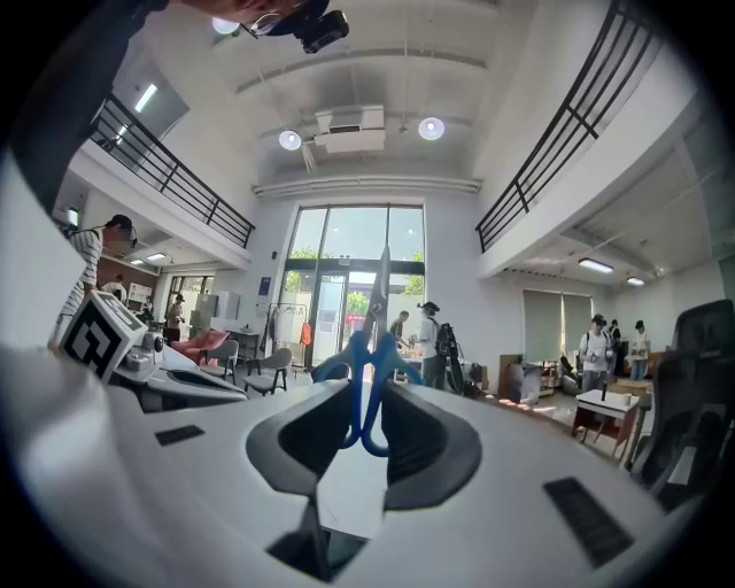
- Depth estimate for the spot at (x=236, y=273), please. Round it. Spell it out.
- thirteen feet
- Taking 5.5 feet as the threshold, is the spot at (x=285, y=287) beyond it from the camera?
- yes
- Which object has the greater depth, the spot at (x=495, y=285) or the spot at (x=379, y=179)?
- the spot at (x=379, y=179)
- depth of the spot at (x=213, y=306)
Round it. Spell it out.
- twelve feet
- How far is the spot at (x=464, y=217) from where the picture was taken? Round it. Spell it out.
- twelve feet
